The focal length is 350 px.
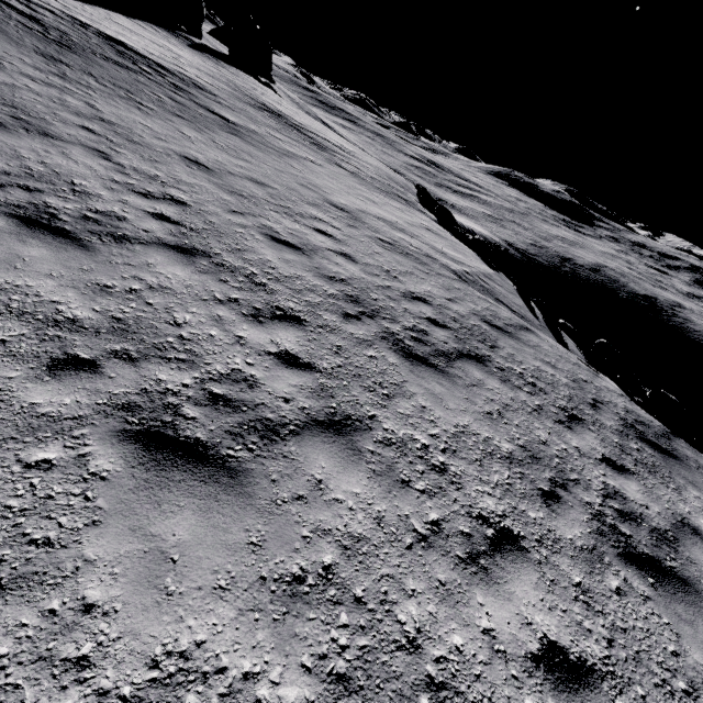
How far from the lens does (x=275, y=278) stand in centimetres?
644

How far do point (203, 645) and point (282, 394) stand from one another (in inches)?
94.9

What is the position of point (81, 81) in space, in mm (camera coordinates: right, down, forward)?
(-8229, -8229, 10727)

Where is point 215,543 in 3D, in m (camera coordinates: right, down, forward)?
(-1.05, 1.49, 2.73)

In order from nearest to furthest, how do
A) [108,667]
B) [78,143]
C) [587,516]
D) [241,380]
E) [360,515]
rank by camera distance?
1. [108,667]
2. [360,515]
3. [241,380]
4. [587,516]
5. [78,143]

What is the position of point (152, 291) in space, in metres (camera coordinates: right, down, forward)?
(-2.70, -0.81, 4.76)

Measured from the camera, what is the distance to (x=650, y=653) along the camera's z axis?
11.5 feet

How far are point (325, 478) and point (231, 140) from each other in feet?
46.8

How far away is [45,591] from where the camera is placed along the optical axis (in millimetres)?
2154

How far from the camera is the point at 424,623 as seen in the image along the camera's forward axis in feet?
9.45

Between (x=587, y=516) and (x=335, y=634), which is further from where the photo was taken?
(x=587, y=516)

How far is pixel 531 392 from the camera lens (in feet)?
23.0

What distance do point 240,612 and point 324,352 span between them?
11.0ft

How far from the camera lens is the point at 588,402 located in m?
7.79

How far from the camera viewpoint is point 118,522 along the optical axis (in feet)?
8.46

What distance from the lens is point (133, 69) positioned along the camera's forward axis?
14.5 m

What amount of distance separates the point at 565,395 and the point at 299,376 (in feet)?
19.9

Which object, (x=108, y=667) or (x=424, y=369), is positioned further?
(x=424, y=369)

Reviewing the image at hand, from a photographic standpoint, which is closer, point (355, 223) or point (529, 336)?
point (529, 336)

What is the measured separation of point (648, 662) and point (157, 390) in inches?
218

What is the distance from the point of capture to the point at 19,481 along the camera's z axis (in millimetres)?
2531

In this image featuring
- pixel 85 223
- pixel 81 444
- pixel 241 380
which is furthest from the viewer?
pixel 85 223

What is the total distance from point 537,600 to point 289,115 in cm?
3036
